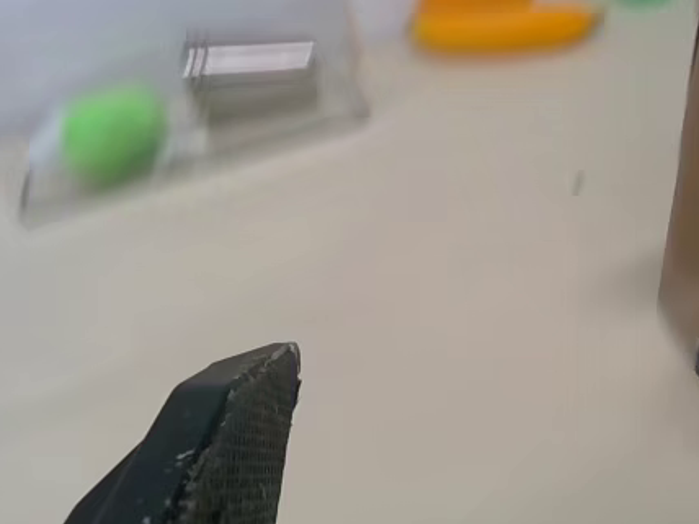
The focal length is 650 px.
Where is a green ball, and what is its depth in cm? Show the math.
Location: (115, 128)
Endpoints: (62, 146), (166, 125)
Apparent size = √((166 - 62)² + (146 - 125)²) = 106 px
Actual size ≈ 6.7 cm
Depth = focal length × actual size / apparent size = 650 × 6.7 / 106 = 41.1 cm
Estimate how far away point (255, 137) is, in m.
0.452
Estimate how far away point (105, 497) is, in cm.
6.4
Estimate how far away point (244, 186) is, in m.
0.394
